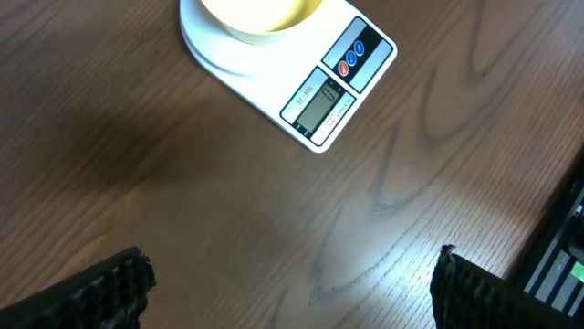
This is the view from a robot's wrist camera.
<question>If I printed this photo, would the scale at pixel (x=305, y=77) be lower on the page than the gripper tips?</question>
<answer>no</answer>
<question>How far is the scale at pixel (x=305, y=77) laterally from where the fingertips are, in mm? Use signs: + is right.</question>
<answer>11</answer>
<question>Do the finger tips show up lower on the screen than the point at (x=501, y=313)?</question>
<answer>no</answer>
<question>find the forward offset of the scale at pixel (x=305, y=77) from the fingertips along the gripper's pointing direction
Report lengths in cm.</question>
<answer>24.5</answer>
